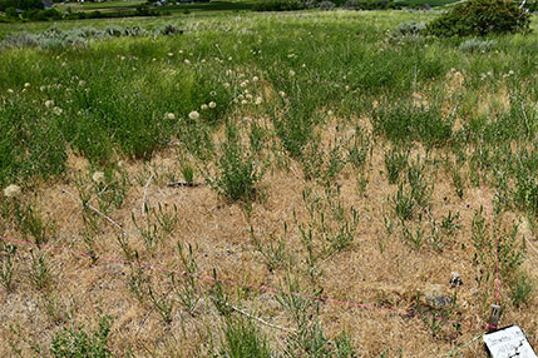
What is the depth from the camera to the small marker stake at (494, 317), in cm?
203.1
